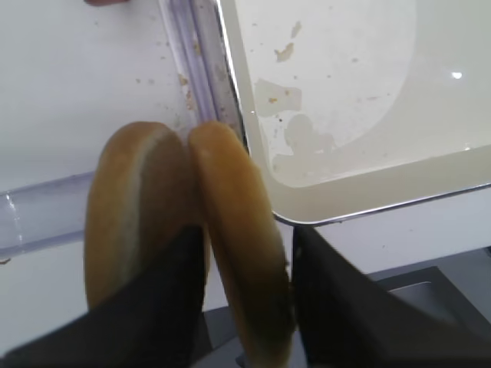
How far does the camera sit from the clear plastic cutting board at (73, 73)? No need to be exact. Looks like 17 cm.
